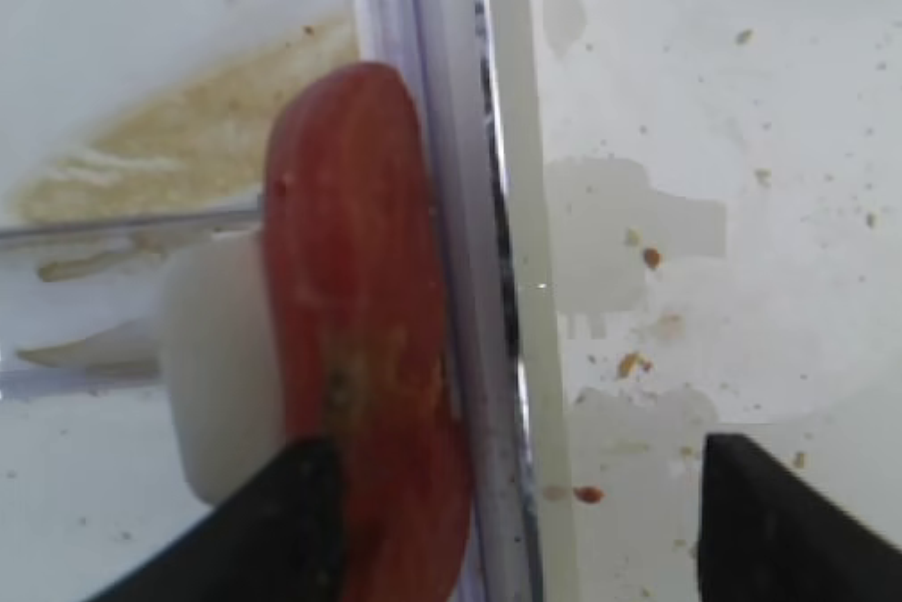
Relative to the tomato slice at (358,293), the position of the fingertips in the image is lower.
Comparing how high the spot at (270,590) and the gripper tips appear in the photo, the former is lower.
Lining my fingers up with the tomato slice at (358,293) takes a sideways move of 2.4 centimetres left.
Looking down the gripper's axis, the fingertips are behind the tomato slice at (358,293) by 1.7 centimetres.
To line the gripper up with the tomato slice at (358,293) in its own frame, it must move 2.4 centimetres up.
